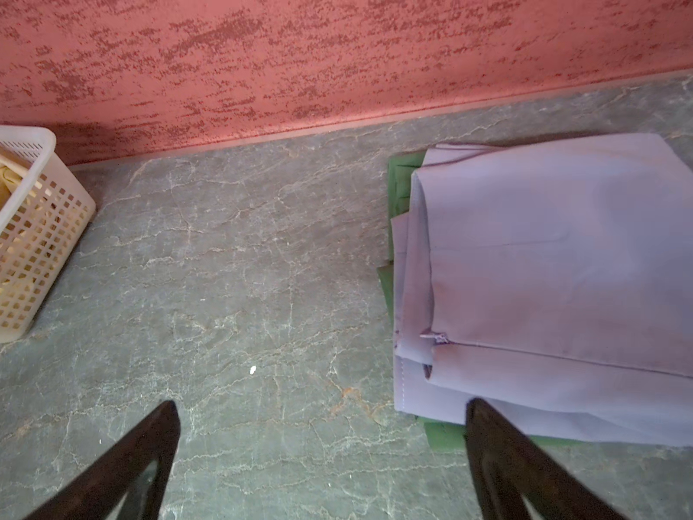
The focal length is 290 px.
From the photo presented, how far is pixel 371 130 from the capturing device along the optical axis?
37.3 cm

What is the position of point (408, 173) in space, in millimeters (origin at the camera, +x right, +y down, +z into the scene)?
(63, -84, 309)

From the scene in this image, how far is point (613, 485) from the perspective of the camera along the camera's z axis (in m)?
0.223

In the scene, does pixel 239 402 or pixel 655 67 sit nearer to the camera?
pixel 239 402

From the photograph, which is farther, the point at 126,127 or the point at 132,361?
the point at 126,127

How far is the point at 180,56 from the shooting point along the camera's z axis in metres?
0.315

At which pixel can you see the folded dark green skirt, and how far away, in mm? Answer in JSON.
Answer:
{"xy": [400, 180], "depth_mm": 309}

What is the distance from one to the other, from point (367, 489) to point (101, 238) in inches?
17.14

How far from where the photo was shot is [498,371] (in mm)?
196

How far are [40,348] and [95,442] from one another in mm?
149

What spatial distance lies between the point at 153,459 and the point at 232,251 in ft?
0.919

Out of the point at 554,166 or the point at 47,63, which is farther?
the point at 47,63

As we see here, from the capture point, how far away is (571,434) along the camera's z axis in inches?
8.01

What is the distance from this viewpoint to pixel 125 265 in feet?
1.155

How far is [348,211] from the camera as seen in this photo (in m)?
0.335

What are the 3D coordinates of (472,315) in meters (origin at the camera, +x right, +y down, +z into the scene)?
(0.089, 0.037, 0.221)

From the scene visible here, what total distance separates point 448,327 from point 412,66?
283 millimetres

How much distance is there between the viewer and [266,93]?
365mm

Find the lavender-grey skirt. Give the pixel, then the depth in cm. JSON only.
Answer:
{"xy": [558, 251], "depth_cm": 23.1}

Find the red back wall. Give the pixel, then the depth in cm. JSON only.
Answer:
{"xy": [312, 66], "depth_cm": 33.6}
